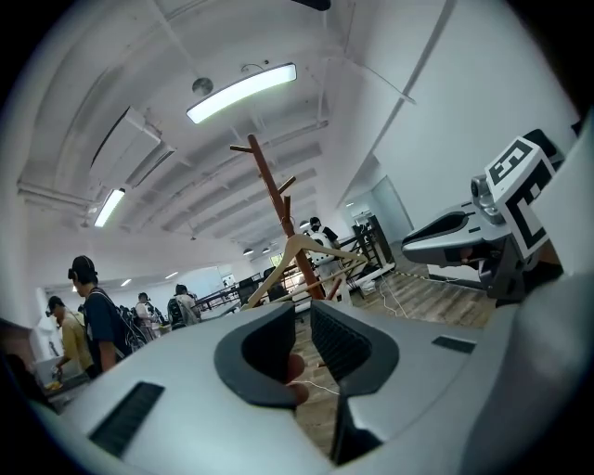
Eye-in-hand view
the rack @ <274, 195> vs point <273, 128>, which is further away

point <273, 128>

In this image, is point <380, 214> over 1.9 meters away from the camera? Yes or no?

Yes.

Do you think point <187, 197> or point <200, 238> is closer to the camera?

point <187, 197>

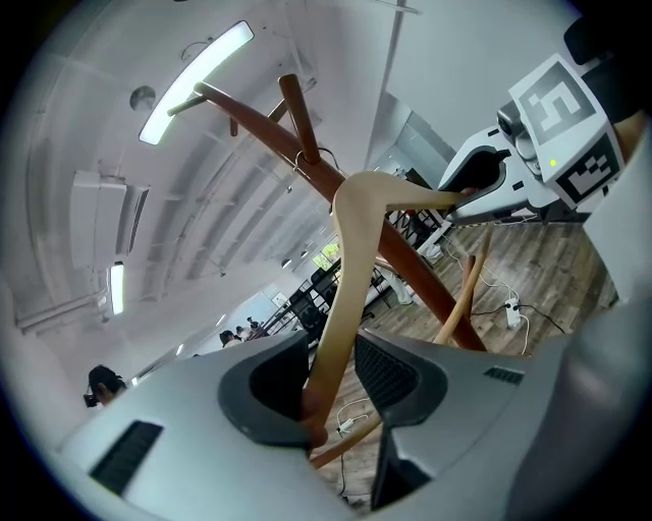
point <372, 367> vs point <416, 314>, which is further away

point <416, 314>

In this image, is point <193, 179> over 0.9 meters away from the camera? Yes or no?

Yes.

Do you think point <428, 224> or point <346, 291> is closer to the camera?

point <346, 291>

